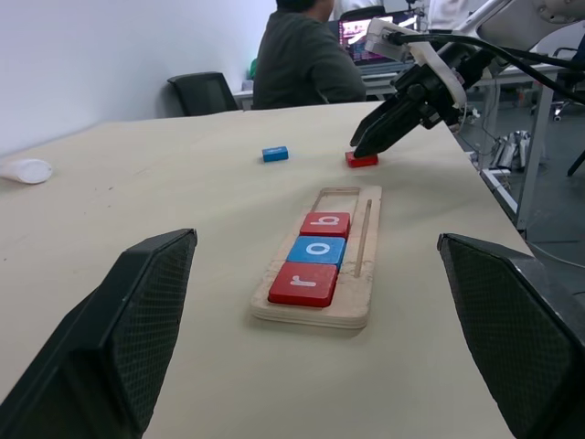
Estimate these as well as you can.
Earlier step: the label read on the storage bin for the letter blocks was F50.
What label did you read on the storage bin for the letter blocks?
The label on the storage bin was F50.

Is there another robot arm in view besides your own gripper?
Yes, at the upper right.

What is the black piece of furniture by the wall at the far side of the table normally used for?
Sitting on

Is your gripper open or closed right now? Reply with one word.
Open

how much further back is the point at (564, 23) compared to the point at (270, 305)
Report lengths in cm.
10.7 cm.

